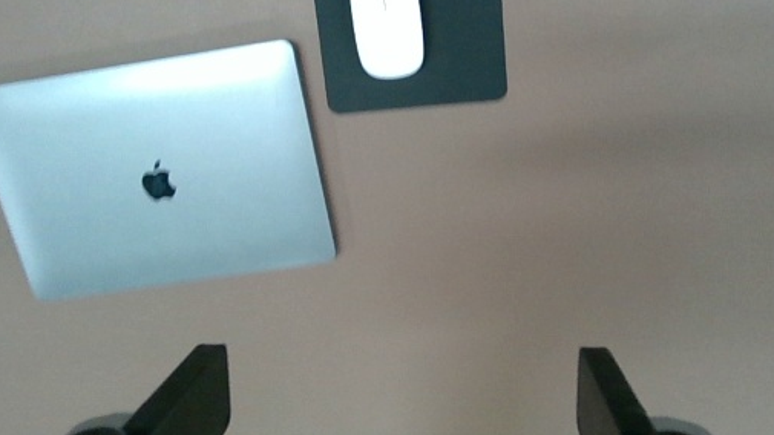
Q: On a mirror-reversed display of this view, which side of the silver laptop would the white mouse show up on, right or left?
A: left
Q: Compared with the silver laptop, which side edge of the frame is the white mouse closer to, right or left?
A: right
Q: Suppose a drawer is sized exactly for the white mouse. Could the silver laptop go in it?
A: no
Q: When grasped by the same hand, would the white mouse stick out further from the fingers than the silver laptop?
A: no
